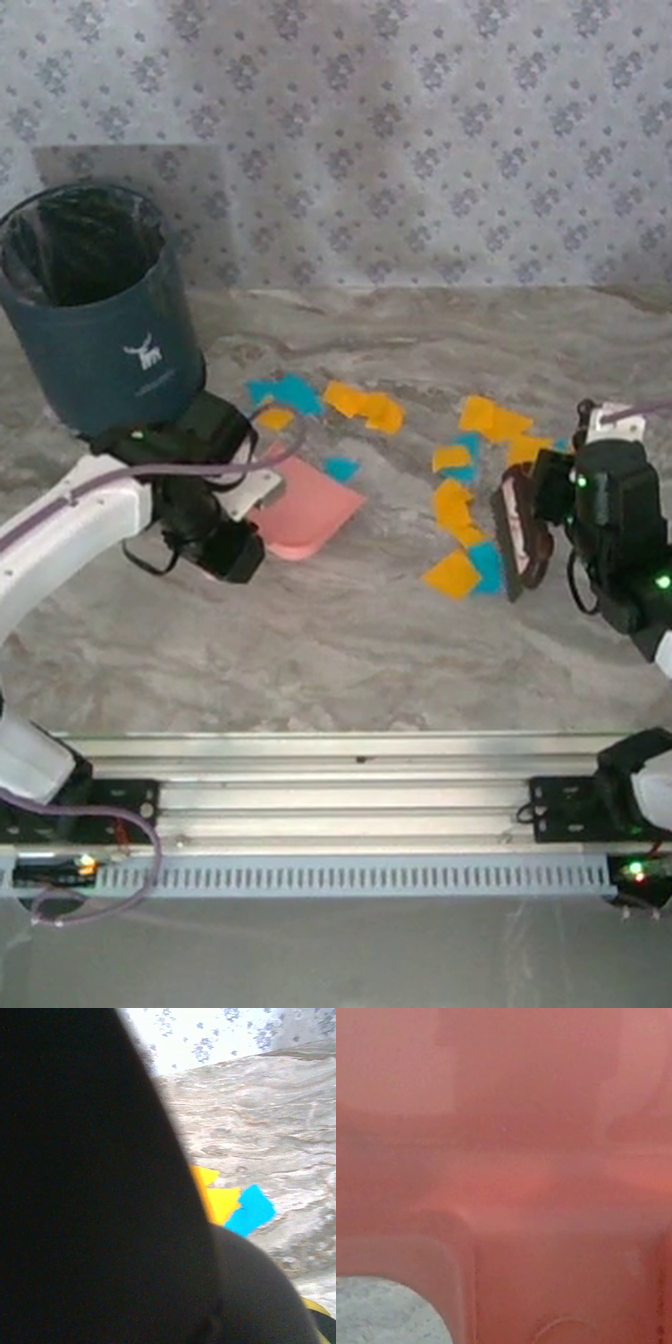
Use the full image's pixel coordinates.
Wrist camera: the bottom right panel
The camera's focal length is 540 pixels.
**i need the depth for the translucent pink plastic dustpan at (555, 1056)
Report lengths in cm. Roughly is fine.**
It's 8 centimetres away.

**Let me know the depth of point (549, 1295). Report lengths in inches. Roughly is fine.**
I'd say 2 inches.

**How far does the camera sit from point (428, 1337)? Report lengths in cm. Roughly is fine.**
It's roughly 21 centimetres from the lens.

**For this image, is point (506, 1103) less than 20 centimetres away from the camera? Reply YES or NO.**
YES

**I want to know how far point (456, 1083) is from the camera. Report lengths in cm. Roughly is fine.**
Roughly 9 centimetres.

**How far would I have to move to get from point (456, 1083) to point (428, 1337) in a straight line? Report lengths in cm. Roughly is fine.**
I'd say 15 centimetres.

